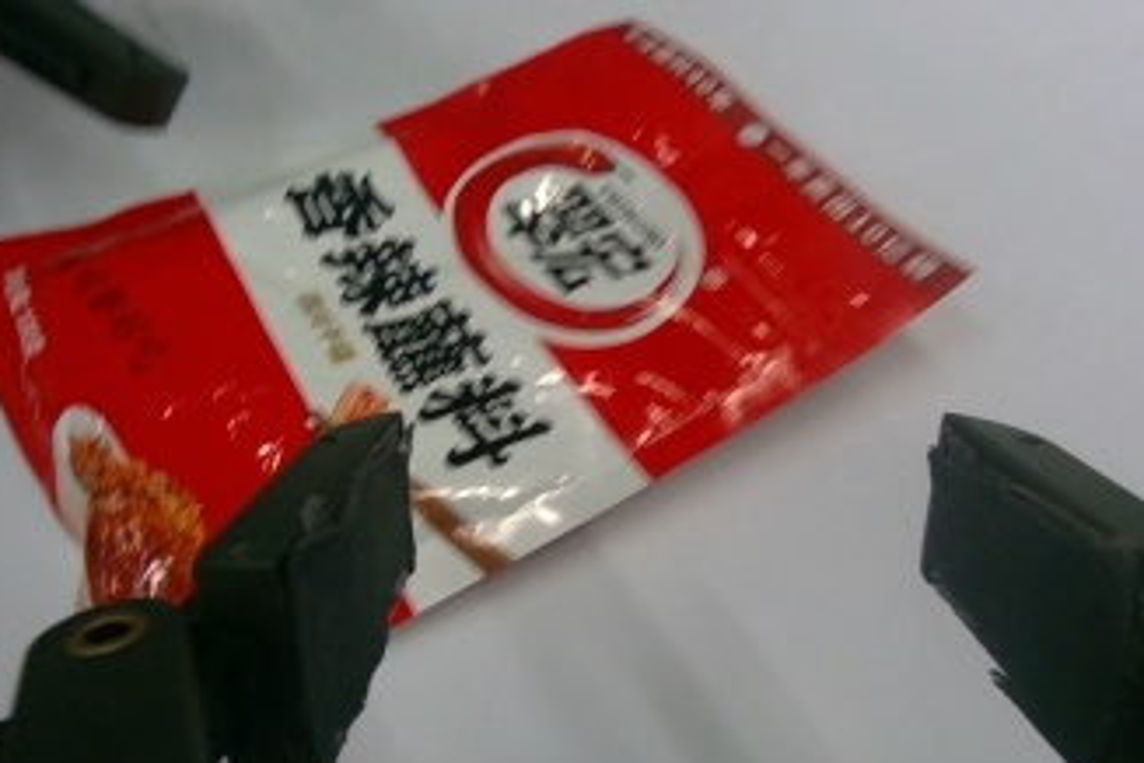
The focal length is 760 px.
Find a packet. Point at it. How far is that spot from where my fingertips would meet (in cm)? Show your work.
Where the fingertips would meet: at (664, 463), depth ≈ 11.2 cm
Packet: at (565, 274), depth ≈ 20.7 cm
Ahead = object depth - fingertip depth = 20.7 - 11.2 = 9.5 cm
Right of the fingertips ≈ -1.9 cm
Down from the fingertips ≈ -4.6 cm
Distance = √(ahead² + right² + down²) = √(9.5² + (-1.9)² + (-4.6)²) = 10.7 cm
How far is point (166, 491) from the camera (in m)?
0.158
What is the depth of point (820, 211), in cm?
21.6
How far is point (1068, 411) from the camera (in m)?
0.207
